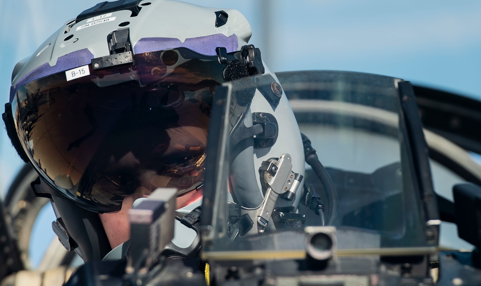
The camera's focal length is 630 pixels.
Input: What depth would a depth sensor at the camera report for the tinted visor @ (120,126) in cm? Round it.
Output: Approx. 78cm.
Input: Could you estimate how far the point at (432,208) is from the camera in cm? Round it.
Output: Approx. 58cm.
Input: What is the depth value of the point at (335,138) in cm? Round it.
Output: Approx. 71cm.
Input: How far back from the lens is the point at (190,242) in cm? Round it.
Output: Approx. 77cm.
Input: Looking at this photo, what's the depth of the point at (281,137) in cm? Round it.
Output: Approx. 77cm.
